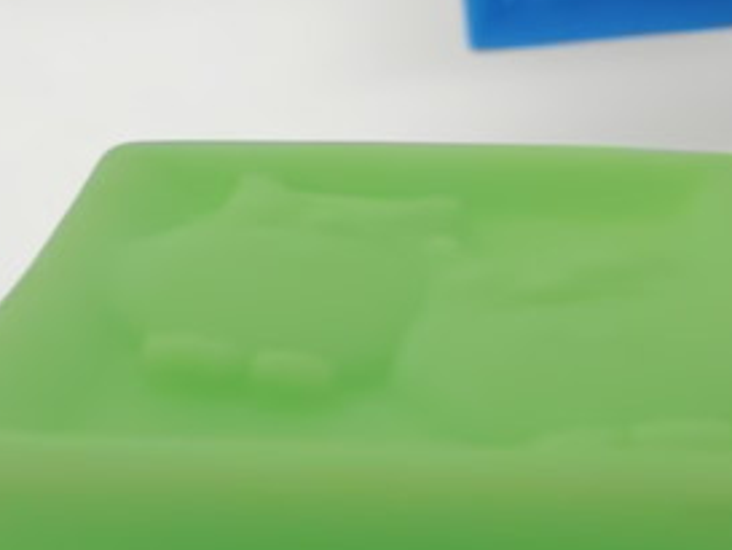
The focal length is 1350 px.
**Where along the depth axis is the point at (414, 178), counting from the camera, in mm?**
99 millimeters

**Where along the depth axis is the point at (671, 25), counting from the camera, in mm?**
224 millimeters

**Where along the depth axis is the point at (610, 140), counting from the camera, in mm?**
281 millimeters

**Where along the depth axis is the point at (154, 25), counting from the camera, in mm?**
280 millimeters

